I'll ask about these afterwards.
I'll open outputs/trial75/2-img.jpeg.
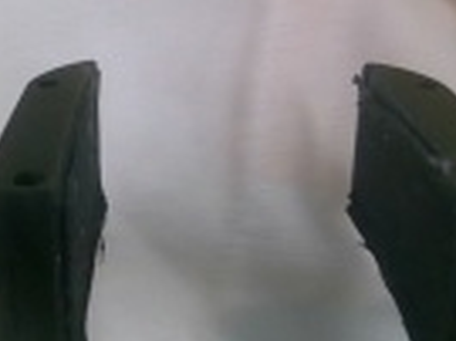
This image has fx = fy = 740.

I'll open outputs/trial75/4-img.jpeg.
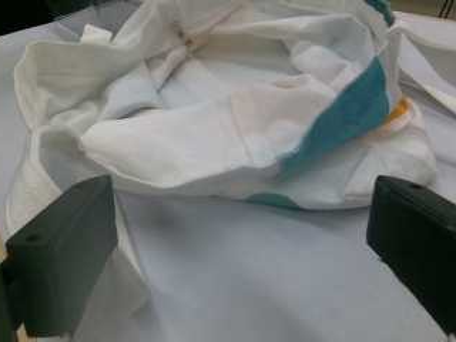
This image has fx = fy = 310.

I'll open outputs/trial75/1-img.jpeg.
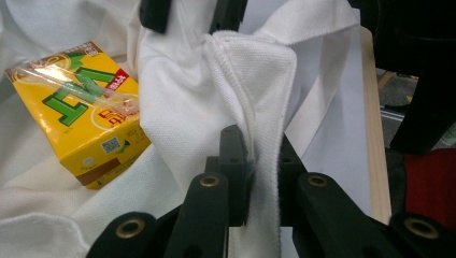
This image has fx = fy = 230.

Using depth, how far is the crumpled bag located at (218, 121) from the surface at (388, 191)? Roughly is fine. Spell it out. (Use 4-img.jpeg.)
sixteen centimetres
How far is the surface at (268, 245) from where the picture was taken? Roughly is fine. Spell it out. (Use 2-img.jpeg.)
twelve centimetres
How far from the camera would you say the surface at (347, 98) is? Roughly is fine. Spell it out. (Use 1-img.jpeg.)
twenty-four centimetres
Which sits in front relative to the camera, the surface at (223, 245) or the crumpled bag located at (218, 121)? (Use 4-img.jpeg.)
the surface at (223, 245)
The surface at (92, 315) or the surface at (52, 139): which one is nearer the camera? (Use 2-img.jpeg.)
the surface at (52, 139)
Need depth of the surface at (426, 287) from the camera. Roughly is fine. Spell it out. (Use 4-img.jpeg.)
eight centimetres
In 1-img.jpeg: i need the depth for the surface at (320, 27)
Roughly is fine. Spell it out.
thirteen centimetres
